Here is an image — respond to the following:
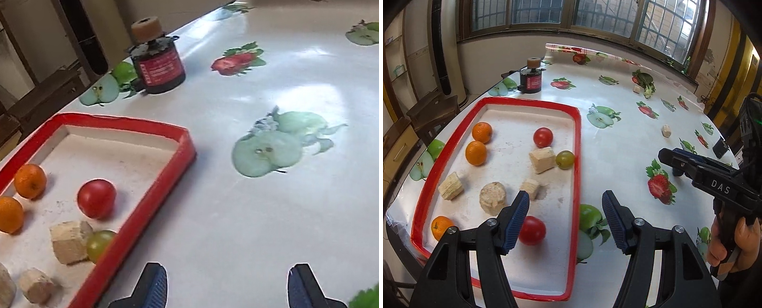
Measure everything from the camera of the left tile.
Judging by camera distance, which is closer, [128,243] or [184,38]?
[128,243]

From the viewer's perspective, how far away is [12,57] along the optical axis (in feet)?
5.930

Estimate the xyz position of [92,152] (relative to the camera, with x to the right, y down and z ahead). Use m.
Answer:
(-0.103, -0.003, 0.342)

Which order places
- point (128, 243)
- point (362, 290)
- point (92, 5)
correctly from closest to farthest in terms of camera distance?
point (362, 290) → point (128, 243) → point (92, 5)

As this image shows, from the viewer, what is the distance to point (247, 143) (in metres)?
0.282

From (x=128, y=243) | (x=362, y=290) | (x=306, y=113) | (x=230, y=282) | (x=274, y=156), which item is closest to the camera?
(x=362, y=290)

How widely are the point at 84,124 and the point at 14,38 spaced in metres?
1.787

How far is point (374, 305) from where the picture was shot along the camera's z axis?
0.147 meters

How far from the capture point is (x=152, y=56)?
37.4 centimetres

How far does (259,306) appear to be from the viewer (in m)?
0.172

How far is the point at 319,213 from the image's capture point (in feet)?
0.675

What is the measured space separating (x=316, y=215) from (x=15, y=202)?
0.869ft

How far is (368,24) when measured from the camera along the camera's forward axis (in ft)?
1.316

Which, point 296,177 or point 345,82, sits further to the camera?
point 345,82

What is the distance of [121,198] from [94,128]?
0.363 feet

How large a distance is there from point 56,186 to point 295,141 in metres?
0.234

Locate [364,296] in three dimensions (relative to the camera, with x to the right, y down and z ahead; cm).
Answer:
(9.7, 7.9, 15.3)

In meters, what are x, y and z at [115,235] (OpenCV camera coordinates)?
(-0.050, 0.053, 0.210)

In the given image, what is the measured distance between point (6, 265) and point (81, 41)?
71.94 inches

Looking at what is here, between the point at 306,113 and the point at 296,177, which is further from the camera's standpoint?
the point at 306,113

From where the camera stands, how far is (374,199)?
198 millimetres

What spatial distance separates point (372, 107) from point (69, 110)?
13.98 inches

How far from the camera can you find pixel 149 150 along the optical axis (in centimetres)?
31.2
